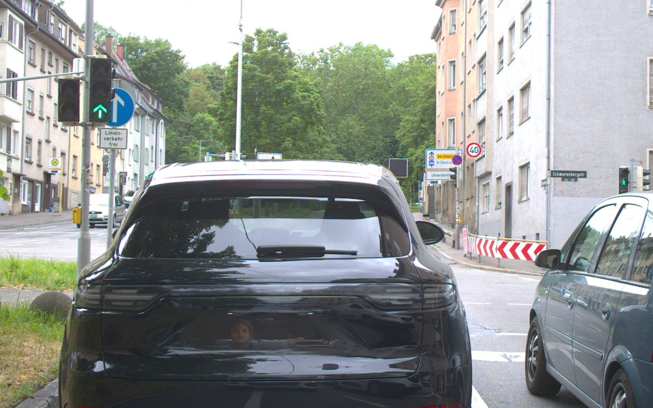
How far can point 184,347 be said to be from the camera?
5209 millimetres

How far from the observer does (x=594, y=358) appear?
277 inches

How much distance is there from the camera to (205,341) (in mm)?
4898

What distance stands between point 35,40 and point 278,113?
64.8 feet

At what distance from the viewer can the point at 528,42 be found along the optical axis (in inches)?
1726

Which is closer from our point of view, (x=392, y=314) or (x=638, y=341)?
(x=392, y=314)

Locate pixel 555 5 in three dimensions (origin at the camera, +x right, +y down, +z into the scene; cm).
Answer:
(716, -617, 3843)

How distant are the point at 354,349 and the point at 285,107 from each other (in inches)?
2233

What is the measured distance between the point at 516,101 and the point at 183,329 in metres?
42.3

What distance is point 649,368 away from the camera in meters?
6.38

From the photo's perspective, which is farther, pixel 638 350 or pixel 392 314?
pixel 638 350

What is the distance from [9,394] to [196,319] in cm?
344

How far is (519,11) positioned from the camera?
4620 centimetres

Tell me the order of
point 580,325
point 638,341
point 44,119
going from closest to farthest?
point 638,341 → point 580,325 → point 44,119

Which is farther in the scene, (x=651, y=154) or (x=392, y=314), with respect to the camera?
(x=651, y=154)

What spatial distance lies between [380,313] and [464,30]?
61093mm

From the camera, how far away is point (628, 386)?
262 inches

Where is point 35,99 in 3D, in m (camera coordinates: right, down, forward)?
(-17.29, -6.19, 72.87)

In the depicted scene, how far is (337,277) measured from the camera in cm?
531

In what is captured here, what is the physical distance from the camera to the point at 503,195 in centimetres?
4943

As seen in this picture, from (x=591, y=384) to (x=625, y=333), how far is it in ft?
2.80

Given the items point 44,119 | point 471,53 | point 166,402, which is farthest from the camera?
point 44,119

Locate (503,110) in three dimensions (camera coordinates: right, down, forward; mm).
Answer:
(7245, -3827, 50202)
